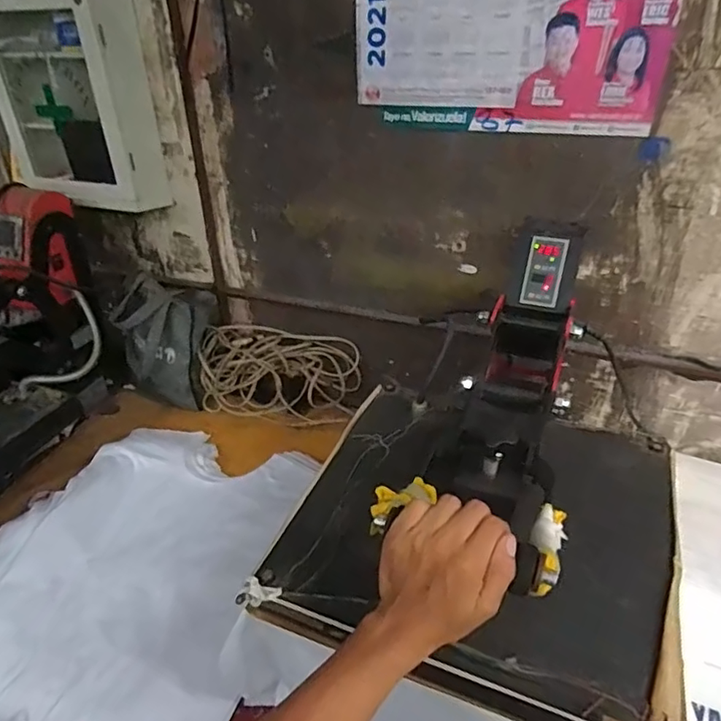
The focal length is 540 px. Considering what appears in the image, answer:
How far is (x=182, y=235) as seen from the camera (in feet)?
4.09

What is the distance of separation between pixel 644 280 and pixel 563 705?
2.307 ft

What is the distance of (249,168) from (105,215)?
39.1 centimetres

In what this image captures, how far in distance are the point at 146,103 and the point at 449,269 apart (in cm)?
67.8

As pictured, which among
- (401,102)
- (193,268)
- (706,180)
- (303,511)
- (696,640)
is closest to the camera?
(303,511)

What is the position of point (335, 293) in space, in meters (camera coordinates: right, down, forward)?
(-0.058, -0.144, 1.182)

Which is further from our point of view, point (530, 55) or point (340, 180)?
point (340, 180)

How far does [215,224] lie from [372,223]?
1.196 feet

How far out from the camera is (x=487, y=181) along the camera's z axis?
93.7 centimetres

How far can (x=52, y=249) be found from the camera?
3.450ft

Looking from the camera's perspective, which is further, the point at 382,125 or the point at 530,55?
the point at 382,125

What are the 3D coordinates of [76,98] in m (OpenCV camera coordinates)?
(-0.529, -0.485, 0.996)

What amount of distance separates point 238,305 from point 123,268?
35.2cm

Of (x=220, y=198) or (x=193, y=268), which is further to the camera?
(x=193, y=268)

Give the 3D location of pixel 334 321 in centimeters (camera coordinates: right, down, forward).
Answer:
(-6.0, -8.5, 119.6)

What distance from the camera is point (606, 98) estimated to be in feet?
2.69

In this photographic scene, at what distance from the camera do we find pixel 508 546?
1.368ft

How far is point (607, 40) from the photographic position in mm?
784

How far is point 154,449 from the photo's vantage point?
1.09 meters

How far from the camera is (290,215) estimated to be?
3.618 ft

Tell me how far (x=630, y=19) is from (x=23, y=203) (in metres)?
1.09

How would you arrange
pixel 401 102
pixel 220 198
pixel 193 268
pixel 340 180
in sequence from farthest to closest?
1. pixel 193 268
2. pixel 220 198
3. pixel 340 180
4. pixel 401 102

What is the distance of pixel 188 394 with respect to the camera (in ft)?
4.04
